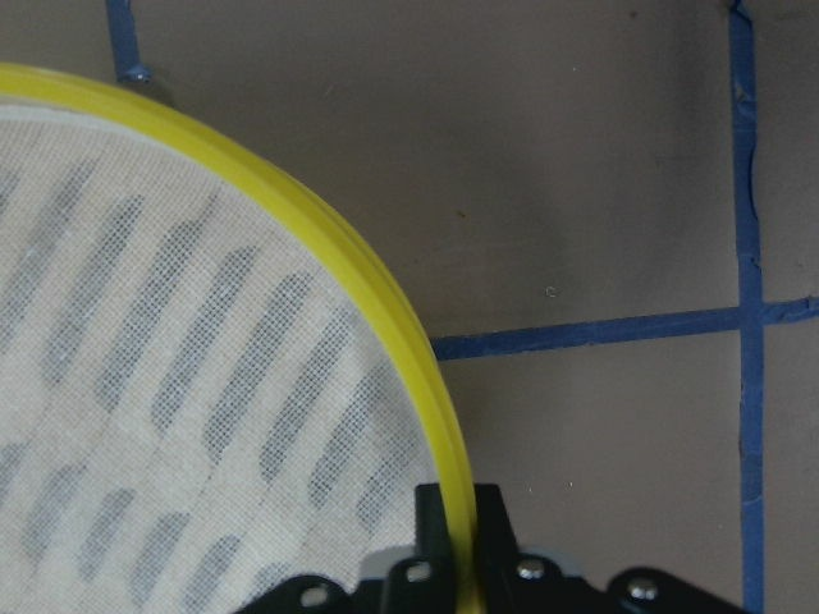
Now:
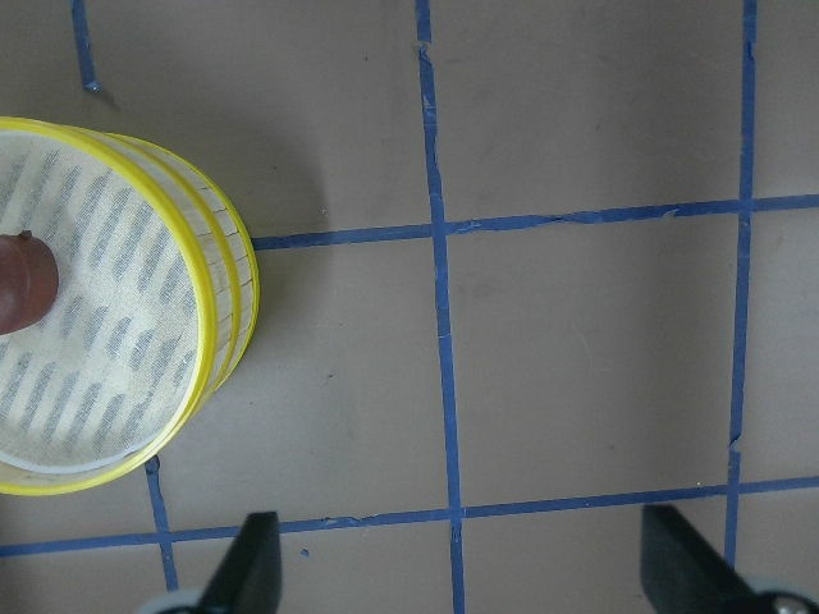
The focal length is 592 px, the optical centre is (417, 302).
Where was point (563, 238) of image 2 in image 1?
out of view
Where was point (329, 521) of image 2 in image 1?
out of view
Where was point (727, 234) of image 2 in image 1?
out of view
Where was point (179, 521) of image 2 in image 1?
out of view
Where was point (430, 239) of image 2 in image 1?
[736, 334]
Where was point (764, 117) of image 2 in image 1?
out of view
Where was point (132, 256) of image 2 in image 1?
[254, 402]
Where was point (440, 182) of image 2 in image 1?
[758, 233]
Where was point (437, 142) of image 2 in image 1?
[755, 165]
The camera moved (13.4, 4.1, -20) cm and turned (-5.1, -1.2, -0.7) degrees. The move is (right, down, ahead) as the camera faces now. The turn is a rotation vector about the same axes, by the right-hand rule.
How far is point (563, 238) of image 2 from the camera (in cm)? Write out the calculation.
Match in image 1: out of view, so can't triangulate
Depth: about 45.4 cm
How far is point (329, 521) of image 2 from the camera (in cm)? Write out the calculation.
Match in image 1: out of view, so can't triangulate
Depth: about 49.8 cm
